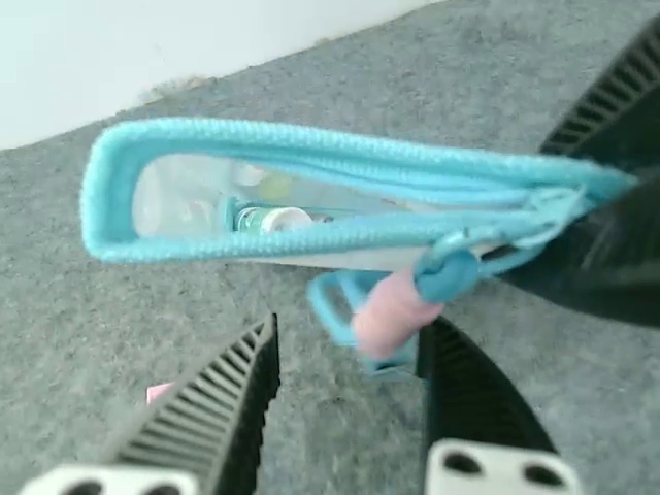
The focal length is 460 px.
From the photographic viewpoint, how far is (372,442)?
0.668ft

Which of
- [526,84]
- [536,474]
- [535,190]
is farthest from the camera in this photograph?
[526,84]

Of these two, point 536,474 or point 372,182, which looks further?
point 372,182

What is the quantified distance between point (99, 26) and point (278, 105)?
0.512ft

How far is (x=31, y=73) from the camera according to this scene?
0.36 m

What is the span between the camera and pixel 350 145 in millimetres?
95

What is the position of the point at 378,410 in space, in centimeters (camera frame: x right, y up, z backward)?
(2.3, -7.3, -21.0)

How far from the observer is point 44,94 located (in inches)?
14.84

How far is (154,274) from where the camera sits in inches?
10.76

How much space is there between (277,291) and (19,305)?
16.1cm

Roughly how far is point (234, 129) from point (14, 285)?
0.878 ft

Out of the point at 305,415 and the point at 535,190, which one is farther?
the point at 305,415

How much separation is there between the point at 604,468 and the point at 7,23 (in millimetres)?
449

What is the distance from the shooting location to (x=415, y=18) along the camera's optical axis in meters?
0.36

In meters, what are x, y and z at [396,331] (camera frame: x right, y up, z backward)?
(0.018, -0.021, -0.120)

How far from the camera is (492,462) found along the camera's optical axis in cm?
7.2

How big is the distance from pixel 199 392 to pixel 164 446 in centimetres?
1.6

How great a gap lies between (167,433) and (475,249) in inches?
2.77

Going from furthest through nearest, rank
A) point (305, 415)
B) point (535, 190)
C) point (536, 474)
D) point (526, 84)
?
1. point (526, 84)
2. point (305, 415)
3. point (535, 190)
4. point (536, 474)

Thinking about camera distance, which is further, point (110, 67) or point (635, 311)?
point (110, 67)

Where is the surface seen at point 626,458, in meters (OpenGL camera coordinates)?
(0.120, -0.083, -0.186)

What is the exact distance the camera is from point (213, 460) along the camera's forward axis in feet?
0.26

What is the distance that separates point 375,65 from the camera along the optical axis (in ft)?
1.12
